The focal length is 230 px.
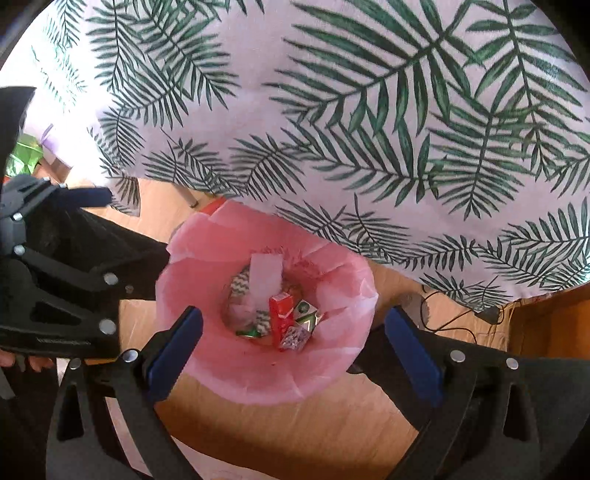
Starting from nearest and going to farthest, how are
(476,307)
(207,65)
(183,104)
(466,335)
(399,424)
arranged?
(207,65)
(183,104)
(476,307)
(399,424)
(466,335)

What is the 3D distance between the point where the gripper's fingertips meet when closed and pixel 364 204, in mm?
118

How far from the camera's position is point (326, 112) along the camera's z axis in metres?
0.125

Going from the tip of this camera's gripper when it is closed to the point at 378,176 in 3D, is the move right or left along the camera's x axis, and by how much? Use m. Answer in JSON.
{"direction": "right", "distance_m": 0.065}

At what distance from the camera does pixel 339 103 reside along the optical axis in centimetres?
11.4

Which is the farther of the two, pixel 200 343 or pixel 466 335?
pixel 466 335

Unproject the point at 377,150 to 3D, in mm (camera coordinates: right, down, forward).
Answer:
(57, -63, 135)

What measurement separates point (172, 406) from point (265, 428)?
0.280 meters

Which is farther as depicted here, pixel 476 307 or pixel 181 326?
pixel 476 307

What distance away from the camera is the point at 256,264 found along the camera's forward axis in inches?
20.25

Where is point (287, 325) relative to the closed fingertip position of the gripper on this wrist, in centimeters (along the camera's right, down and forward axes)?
(-1.0, 14.1, 35.5)

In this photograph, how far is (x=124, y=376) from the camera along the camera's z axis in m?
0.050

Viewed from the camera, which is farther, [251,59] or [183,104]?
[183,104]

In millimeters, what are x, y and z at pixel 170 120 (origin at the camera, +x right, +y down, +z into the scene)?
(-119, -122, 177)

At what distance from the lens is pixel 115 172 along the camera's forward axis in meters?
0.328

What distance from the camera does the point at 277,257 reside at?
510mm

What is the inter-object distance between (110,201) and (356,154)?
8.36 inches

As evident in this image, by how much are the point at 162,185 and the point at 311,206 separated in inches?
28.76

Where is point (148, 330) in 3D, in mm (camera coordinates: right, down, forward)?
(-442, 263, 566)

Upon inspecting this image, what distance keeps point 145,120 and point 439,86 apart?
0.264 metres

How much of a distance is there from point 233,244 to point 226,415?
0.470 metres

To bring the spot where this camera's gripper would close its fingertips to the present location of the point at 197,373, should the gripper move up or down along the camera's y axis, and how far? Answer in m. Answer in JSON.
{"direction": "down", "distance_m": 0.139}

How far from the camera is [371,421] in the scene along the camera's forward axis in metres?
0.450

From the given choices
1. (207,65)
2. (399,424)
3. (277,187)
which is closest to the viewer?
(207,65)

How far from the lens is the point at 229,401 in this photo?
0.489 metres

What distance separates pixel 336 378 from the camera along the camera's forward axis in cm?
25.1

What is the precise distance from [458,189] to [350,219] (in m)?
0.121
